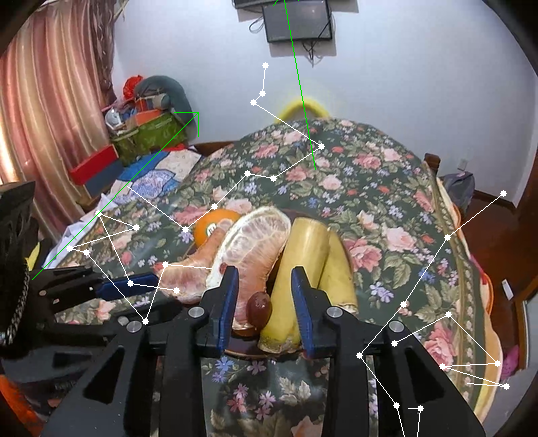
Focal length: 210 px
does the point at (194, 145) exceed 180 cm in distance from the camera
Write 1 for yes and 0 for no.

0

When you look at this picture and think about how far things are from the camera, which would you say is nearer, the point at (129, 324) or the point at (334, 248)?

The point at (129, 324)

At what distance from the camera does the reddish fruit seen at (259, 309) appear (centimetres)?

About 14.3 cm

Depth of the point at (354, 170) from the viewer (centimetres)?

About 38.5 cm

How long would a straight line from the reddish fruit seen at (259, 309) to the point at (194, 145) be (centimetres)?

About 99.7 cm

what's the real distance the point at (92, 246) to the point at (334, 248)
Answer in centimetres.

About 45.1 cm

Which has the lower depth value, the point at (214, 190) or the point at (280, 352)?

The point at (280, 352)

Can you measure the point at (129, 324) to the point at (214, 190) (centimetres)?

About 33.3 cm

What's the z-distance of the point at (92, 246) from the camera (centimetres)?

About 32.9 cm

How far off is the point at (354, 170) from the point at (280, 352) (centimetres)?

About 36.9 cm

